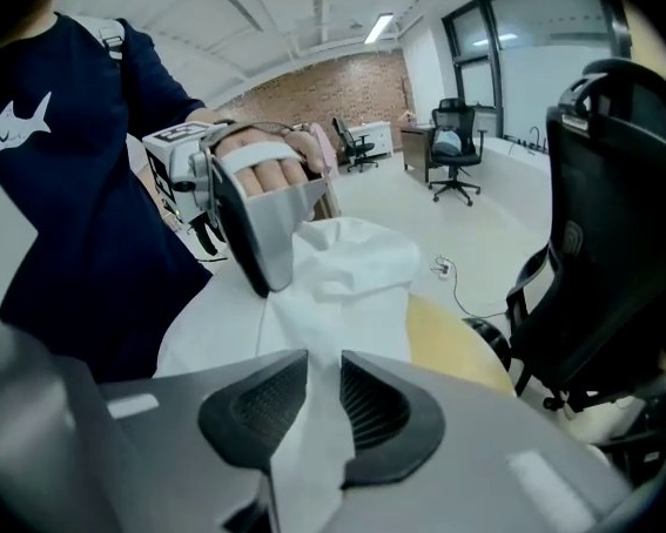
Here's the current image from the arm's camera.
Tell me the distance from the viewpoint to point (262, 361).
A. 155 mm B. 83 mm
B. 83 mm

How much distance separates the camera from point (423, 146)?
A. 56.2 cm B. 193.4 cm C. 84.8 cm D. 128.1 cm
B. 193.4 cm

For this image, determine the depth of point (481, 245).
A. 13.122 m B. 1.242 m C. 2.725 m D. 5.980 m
B. 1.242 m

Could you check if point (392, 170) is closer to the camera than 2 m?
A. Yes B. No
B. No

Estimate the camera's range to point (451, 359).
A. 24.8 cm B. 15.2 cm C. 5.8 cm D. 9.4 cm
A. 24.8 cm

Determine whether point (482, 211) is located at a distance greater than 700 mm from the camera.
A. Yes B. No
A. Yes

